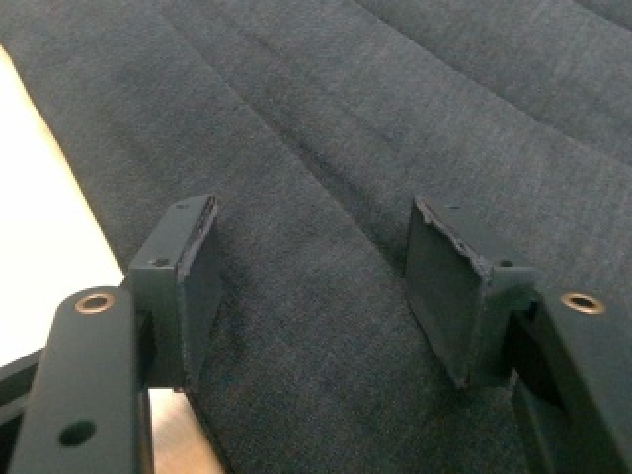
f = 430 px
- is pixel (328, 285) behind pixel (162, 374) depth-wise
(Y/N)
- Y
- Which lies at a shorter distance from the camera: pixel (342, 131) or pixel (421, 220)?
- pixel (421, 220)
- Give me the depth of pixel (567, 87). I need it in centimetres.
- roughly 16.0 centimetres
